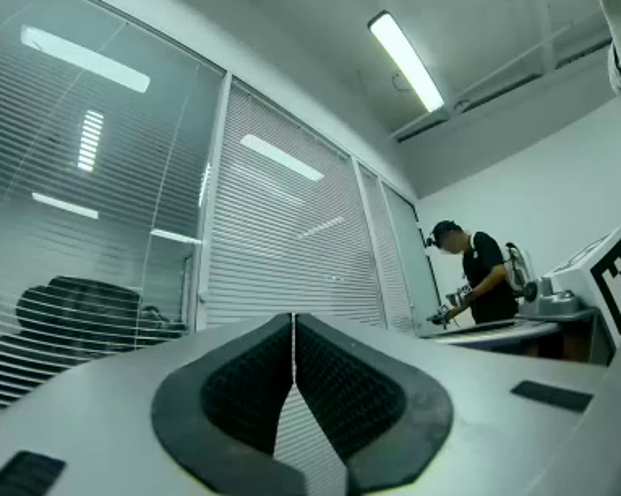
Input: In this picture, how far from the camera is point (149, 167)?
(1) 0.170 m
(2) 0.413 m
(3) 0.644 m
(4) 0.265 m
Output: (3)
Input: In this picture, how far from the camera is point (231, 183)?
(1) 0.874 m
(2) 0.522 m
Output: (1)
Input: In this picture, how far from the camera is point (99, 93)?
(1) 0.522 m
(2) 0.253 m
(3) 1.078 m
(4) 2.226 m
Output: (1)
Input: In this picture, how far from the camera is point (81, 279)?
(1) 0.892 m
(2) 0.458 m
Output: (2)
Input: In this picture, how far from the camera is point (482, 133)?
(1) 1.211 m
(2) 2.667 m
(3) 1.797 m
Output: (2)
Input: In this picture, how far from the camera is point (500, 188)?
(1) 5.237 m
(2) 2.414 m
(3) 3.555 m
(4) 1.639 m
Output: (2)
